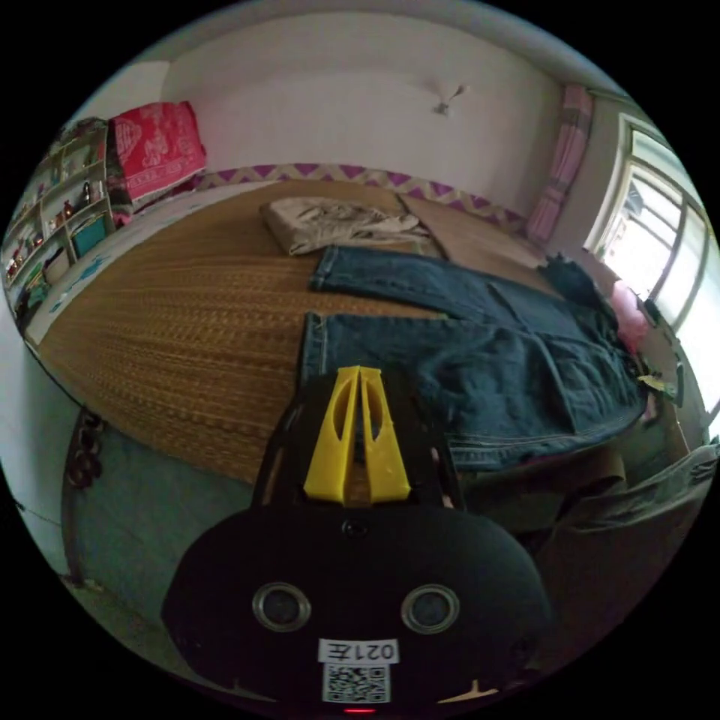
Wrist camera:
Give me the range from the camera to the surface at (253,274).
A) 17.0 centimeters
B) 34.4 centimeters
B
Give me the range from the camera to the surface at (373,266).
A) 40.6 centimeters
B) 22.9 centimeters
A
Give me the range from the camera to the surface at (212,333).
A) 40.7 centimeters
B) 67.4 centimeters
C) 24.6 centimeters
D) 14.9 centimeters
C
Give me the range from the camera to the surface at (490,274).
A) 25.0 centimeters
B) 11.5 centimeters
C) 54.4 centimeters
C
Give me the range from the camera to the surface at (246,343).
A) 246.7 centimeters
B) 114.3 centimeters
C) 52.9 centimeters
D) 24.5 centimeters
D
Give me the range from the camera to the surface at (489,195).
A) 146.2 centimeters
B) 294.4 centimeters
A
